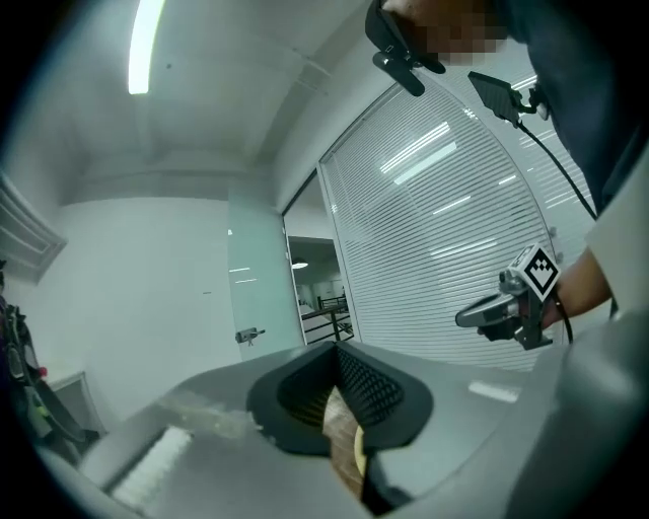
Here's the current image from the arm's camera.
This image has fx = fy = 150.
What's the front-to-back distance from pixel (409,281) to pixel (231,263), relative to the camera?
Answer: About 225 millimeters
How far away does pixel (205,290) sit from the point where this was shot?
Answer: About 1294 millimeters
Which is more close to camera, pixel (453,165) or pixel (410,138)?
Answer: Pixel (453,165)
